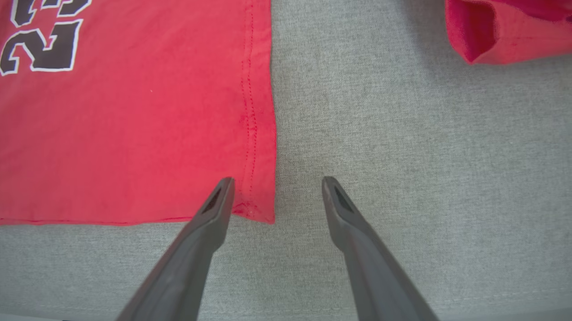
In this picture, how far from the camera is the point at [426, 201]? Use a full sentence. The point at [426, 201] appears at a camera distance of 12.5 cm.
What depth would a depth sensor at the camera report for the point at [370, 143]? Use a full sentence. Seen from the camera, the point at [370, 143] lies at a depth of 12.8 cm.
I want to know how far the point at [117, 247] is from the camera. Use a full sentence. The scene depth at the point at [117, 247] is 13.9 cm.
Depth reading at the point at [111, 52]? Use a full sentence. Looking through the camera, the point at [111, 52] is about 14.6 cm away.
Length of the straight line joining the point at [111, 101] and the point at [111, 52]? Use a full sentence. From the point at [111, 101] to the point at [111, 52] it is 3.6 cm.
